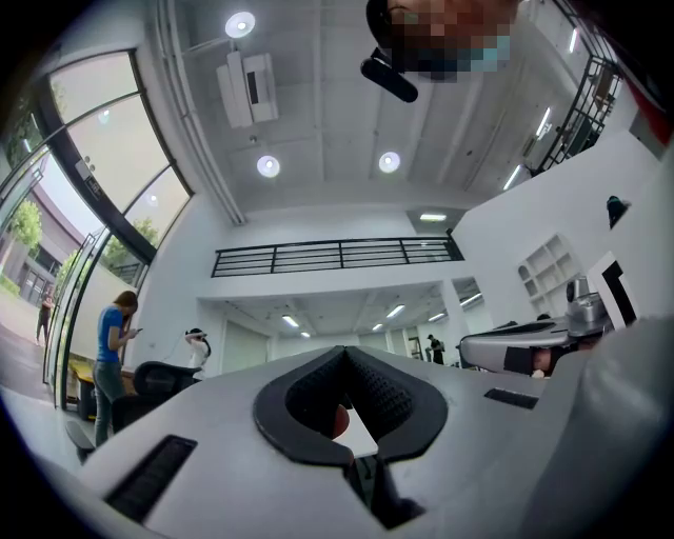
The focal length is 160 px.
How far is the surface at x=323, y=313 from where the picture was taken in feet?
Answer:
Approx. 15.2 ft
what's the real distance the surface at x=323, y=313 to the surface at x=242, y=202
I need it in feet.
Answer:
Approx. 13.4 ft
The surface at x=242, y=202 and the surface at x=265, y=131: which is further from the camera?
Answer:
The surface at x=242, y=202
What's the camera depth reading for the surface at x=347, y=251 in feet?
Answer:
Approx. 11.4 ft
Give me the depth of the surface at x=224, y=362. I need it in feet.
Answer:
Approx. 10.3 ft
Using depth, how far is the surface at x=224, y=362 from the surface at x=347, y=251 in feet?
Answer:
Approx. 13.6 ft
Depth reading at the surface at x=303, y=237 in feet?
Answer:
Approx. 12.2 ft
